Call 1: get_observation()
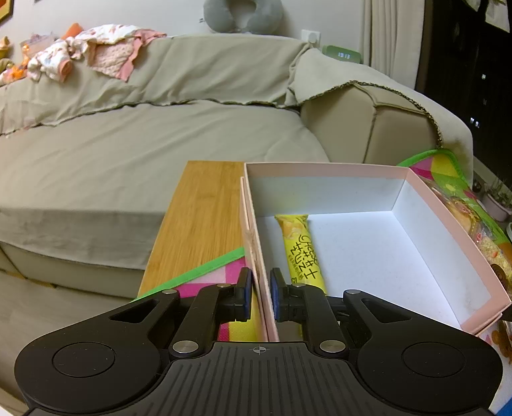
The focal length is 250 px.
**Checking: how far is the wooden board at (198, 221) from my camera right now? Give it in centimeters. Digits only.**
26.3

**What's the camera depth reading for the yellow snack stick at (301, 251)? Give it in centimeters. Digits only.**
20.3

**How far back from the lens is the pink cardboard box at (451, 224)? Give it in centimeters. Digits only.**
17.0

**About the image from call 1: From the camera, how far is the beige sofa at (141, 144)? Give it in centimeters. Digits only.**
53.2

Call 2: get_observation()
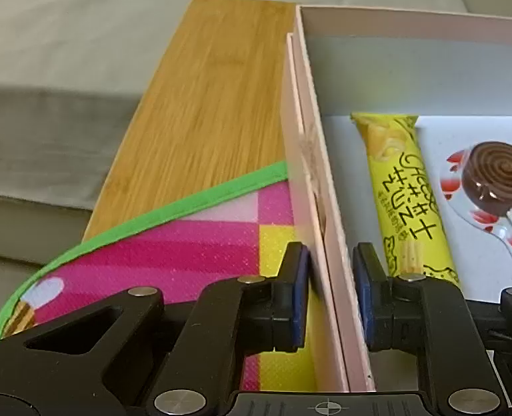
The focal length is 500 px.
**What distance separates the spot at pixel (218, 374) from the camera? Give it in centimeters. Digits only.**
7.0

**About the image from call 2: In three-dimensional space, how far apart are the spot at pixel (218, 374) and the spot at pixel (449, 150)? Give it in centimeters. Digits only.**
19.9

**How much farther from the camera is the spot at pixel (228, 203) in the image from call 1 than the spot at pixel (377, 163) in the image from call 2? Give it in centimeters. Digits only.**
7.9

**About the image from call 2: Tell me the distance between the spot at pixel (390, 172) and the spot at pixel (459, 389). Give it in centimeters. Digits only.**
15.2

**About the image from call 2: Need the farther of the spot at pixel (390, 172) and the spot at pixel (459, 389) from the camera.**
spot at pixel (390, 172)

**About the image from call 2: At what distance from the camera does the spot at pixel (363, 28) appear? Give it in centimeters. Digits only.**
20.8

